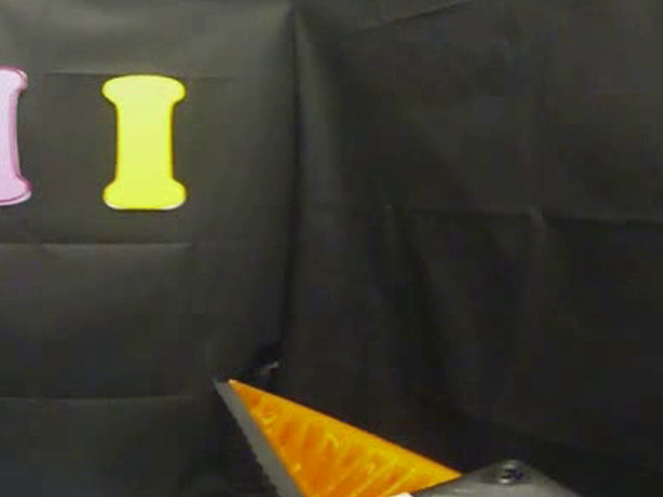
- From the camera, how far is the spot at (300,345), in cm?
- 123.1 cm
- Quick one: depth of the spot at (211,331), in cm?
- 119.2 cm
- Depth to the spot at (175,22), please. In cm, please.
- 104.9 cm
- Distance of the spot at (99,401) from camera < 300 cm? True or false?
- True
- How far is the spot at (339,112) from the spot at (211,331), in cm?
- 60.1 cm
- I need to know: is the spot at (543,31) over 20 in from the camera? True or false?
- True
